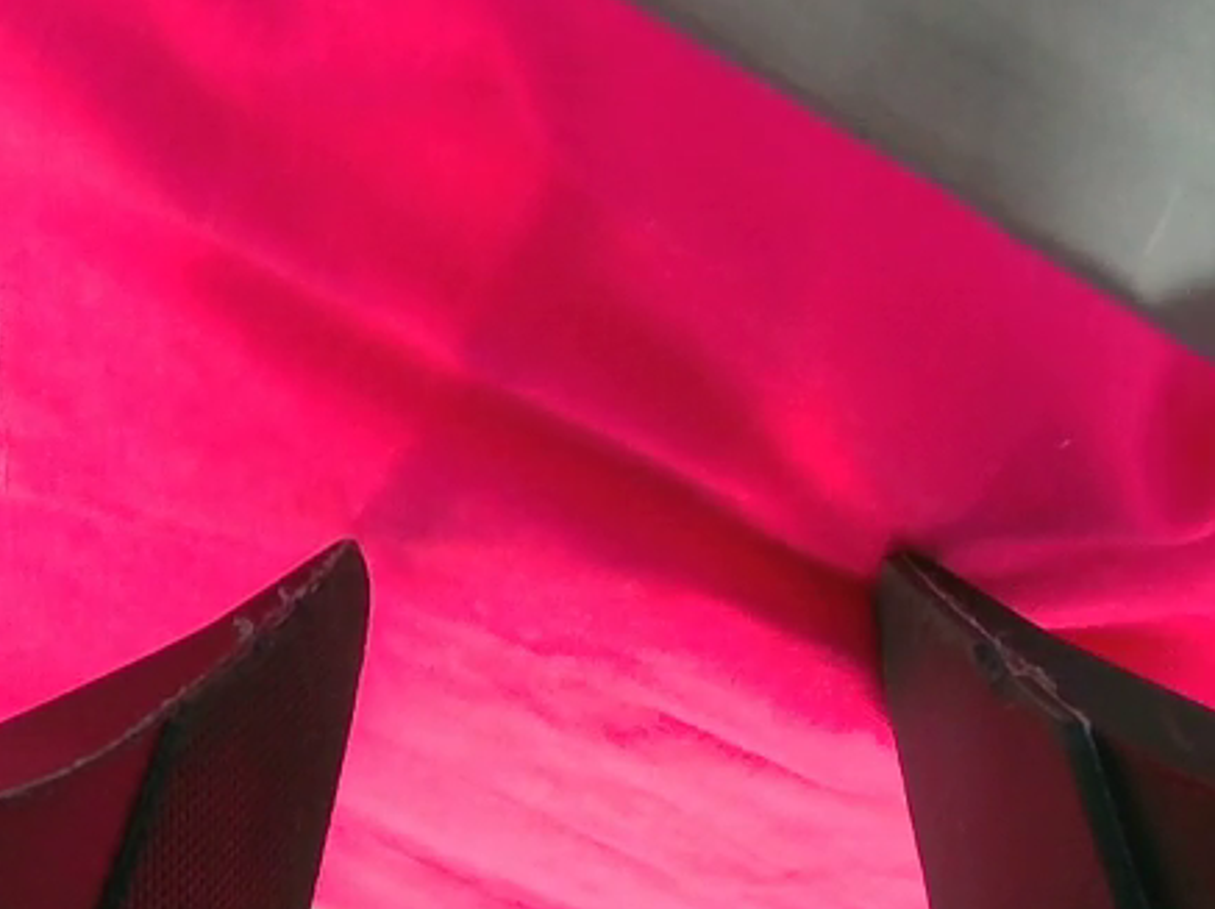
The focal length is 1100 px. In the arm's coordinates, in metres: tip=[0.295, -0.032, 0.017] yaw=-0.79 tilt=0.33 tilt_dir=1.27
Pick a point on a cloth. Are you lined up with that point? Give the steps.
Cloth: at (243, 212)
Going straight down, the gripper lands at: (631, 573)
Error right in the image ~ -0.046 m
Error up in the image ~ 0.049 m
Image right, in the arm's axes = (cos(yaw), sin(yaw)) = (cos(-0.79), sin(-0.79)) = (0.704, -0.710)
Image up, in the arm's axes = (-sin(yaw), cos(yaw)) = (0.710, 0.704)
Move = error right * image right + error up * image up = -0.046 * (0.704, -0.710) + 0.049 * (0.710, 0.704) = (0.002, 0.067) m
Goal = tip + move = (0.295, -0.032) + (0.002, 0.067) = (0.297, 0.035) m
Distance to move = sqrt(0.002**2 + 0.067**2) = 0.067 m
Lined up (within 0.02 m)? 0.067 >= 0.02, so no
